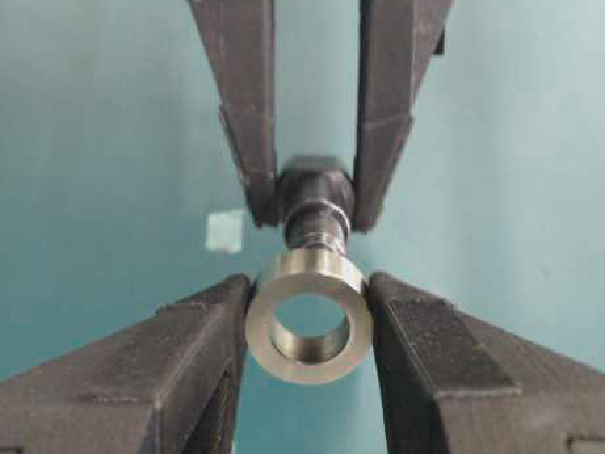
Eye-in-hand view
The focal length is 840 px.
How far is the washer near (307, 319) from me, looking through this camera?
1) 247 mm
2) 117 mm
1
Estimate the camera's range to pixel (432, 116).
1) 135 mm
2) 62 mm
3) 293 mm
3
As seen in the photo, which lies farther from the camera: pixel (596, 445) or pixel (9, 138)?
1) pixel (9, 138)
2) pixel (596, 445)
1
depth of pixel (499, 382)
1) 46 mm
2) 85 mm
2
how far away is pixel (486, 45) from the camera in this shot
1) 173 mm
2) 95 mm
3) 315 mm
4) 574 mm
3
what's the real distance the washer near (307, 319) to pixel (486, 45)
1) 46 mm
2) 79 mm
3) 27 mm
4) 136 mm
4
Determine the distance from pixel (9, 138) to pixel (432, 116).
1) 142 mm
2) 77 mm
1
